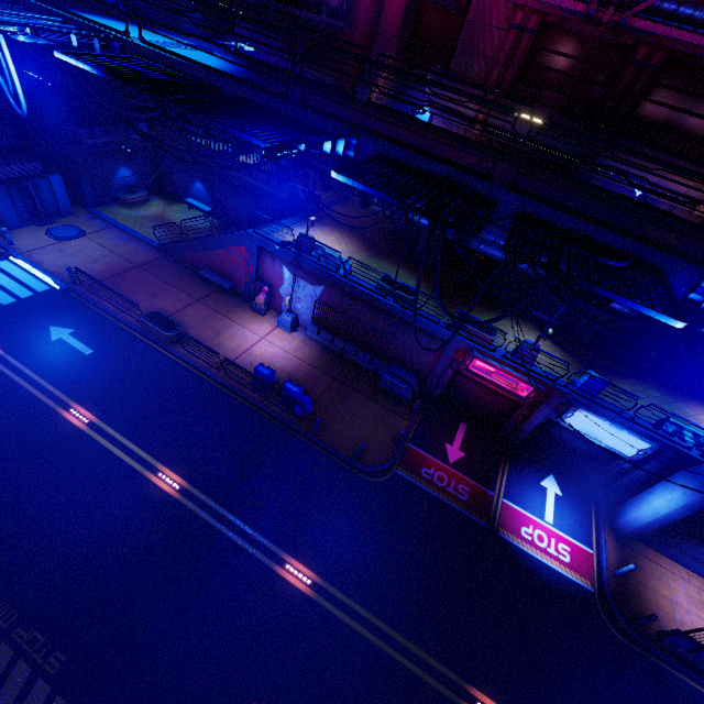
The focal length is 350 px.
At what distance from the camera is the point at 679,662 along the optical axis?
44.2 feet

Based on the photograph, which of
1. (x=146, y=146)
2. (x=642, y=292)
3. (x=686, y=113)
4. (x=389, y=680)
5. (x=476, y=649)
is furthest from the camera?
(x=146, y=146)

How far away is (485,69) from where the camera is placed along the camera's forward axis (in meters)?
16.4

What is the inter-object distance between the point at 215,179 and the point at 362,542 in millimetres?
27032

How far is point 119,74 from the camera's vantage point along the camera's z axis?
7992 mm

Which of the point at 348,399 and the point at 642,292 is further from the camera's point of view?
the point at 348,399

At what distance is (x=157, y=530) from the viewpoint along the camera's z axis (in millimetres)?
12773

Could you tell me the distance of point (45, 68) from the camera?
2117 cm

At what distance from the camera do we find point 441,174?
25.3ft

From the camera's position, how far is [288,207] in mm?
25375

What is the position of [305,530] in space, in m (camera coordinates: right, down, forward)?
(-1.85, 7.07, 13.93)

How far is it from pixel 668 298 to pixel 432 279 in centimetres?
1607

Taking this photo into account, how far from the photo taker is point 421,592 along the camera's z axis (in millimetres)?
13328

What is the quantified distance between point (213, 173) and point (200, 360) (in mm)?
16601

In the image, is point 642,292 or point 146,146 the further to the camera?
point 146,146

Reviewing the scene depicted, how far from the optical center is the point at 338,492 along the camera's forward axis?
15.4 metres

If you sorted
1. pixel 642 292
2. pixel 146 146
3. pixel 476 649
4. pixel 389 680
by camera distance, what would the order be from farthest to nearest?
pixel 146 146 > pixel 476 649 > pixel 389 680 > pixel 642 292

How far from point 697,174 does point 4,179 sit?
32.0m

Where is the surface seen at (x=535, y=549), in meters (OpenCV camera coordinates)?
(8.11, 8.74, 15.58)

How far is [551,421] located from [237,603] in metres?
16.5

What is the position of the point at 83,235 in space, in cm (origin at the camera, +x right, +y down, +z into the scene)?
(-1811, -781, 2370)

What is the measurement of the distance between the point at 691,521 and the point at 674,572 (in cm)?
308

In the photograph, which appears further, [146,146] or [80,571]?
[146,146]
